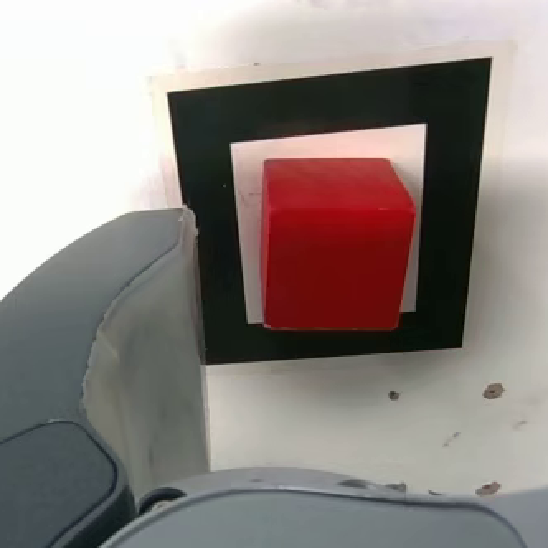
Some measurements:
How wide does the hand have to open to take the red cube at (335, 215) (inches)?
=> Maybe 1.6 in.
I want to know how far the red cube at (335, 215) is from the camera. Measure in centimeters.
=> Somewhere near 17.5 cm.
